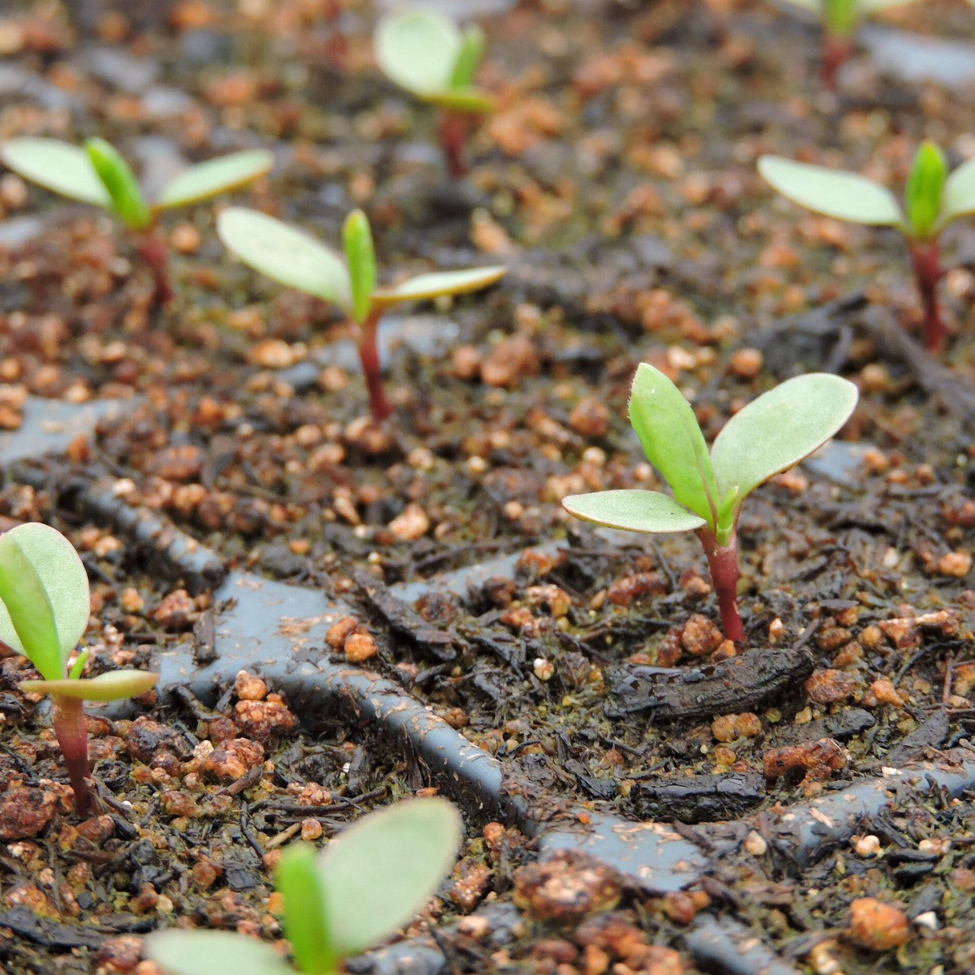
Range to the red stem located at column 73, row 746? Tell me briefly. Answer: Estimated at 128 mm.
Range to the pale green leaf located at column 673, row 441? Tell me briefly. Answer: Estimated at 133 mm.
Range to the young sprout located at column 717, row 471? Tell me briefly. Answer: Estimated at 137 mm.
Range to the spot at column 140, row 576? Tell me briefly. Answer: Estimated at 159 mm.
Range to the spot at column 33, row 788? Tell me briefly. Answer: Estimated at 130 mm.
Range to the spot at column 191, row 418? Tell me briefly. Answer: Estimated at 174 mm.
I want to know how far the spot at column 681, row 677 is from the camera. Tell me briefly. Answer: Roughly 141 mm from the viewpoint.
